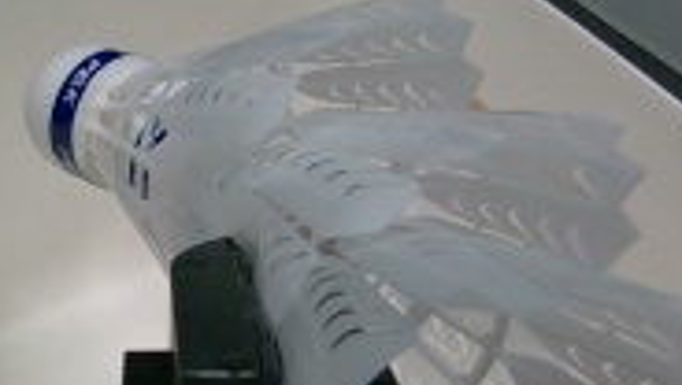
What's the range from the camera to pixel 531,164? Depth: 150 mm.
Give a pixel on a shuttlecock, and its distance along the optical axis in mm. Answer not visible if you can't see it. 357,212, 118 mm
